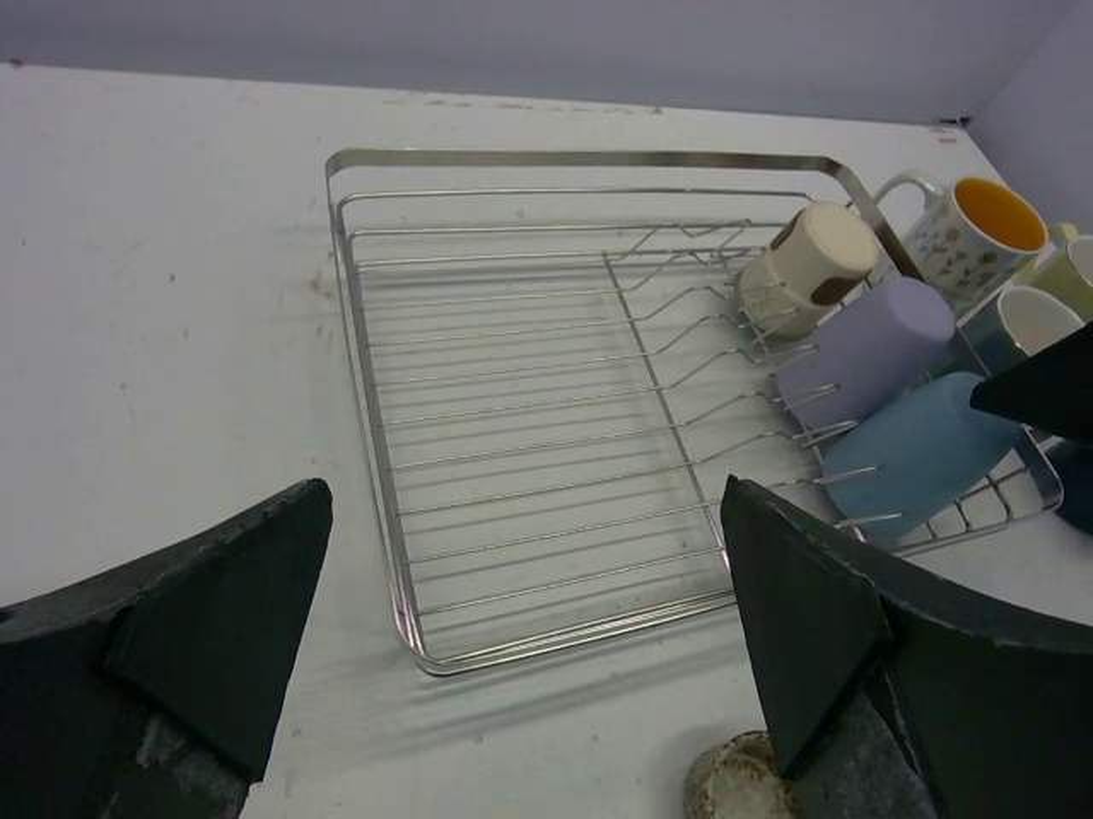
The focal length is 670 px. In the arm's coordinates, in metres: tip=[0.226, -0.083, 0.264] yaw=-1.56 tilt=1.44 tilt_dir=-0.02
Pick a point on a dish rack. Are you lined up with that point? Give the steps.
Dish rack: at (564, 371)
Where the gripper would land if lowered vertically: (428, 721)
Gap right in the image ~ 0.074 m
Gap up in the image ~ 0.241 m
Image right, in the arm's axes = (cos(yaw), sin(yaw)) = (cos(-1.56), sin(-1.56)) = (0.011, -1.000)
Image up, in the arm's axes = (-sin(yaw), cos(yaw)) = (1.000, 0.011)
Move = gap right * image right + gap up * image up = 0.074 * (0.011, -1.000) + 0.241 * (1.000, 0.011) = (0.242, -0.071) m
Goal = tip + move = (0.226, -0.083) + (0.242, -0.071) = (0.468, -0.154) m
Distance to move = sqrt(0.242**2 + (-0.071)**2) = 0.252 m
Lined up (within 0.02 m)? 0.252 >= 0.02, so no
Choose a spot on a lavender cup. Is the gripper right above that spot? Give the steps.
Lavender cup: at (885, 336)
Where the gripper would land if lowered vertically: (428, 721)
Gap right in the image ~ 0.253 m
Gap up in the image ~ 0.212 m
Image right, in the arm's axes = (cos(yaw), sin(yaw)) = (cos(-1.56), sin(-1.56)) = (0.011, -1.000)
Image up, in the arm's axes = (-sin(yaw), cos(yaw)) = (1.000, 0.011)
Move = gap right * image right + gap up * image up = 0.253 * (0.011, -1.000) + 0.212 * (1.000, 0.011) = (0.215, -0.251) m
Goal = tip + move = (0.226, -0.083) + (0.215, -0.251) = (0.441, -0.334) m
Distance to move = sqrt(0.215**2 + (-0.251)**2) = 0.330 m
Lined up (within 0.02 m)? 0.330 >= 0.02, so no
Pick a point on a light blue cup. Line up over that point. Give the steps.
Light blue cup: at (931, 444)
Where the gripper would land if lowered vertically: (428, 721)
Gap right in the image ~ 0.270 m
Gap up in the image ~ 0.141 m
Image right, in the arm's axes = (cos(yaw), sin(yaw)) = (cos(-1.56), sin(-1.56)) = (0.011, -1.000)
Image up, in the arm's axes = (-sin(yaw), cos(yaw)) = (1.000, 0.011)
Move = gap right * image right + gap up * image up = 0.270 * (0.011, -1.000) + 0.141 * (1.000, 0.011) = (0.144, -0.268) m
Goal = tip + move = (0.226, -0.083) + (0.144, -0.268) = (0.370, -0.351) m
Distance to move = sqrt(0.144**2 + (-0.268)**2) = 0.304 m
Lined up before the move (within 0.02 m)? 0.304 >= 0.02, so no
